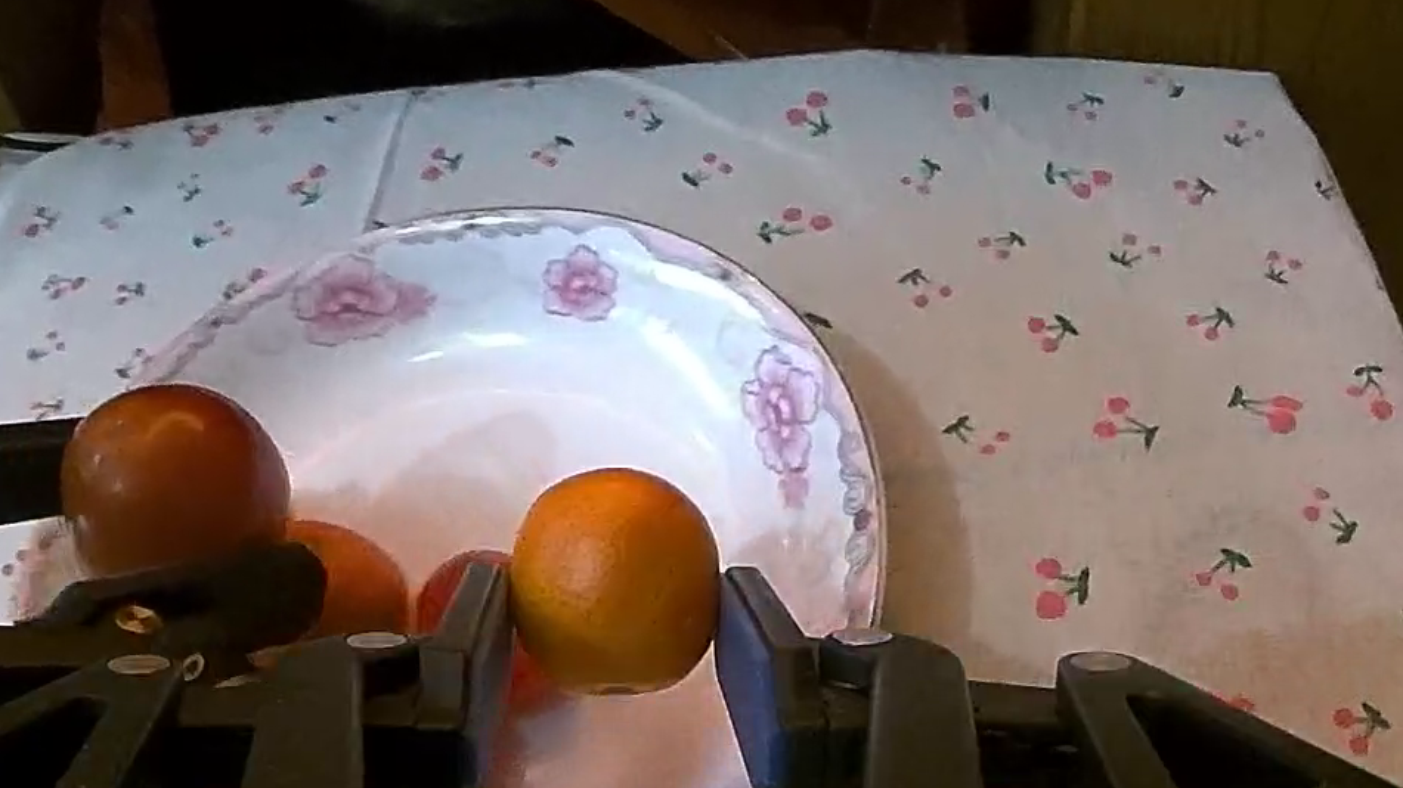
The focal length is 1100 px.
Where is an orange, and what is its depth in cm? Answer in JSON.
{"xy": [612, 562], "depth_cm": 13.6}
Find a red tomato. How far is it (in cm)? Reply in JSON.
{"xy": [169, 475], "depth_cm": 17.1}
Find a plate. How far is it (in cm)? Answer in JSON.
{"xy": [440, 369], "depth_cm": 26.3}
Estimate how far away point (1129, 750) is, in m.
0.072
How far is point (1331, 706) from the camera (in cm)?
17.0
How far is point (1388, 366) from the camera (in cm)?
21.6
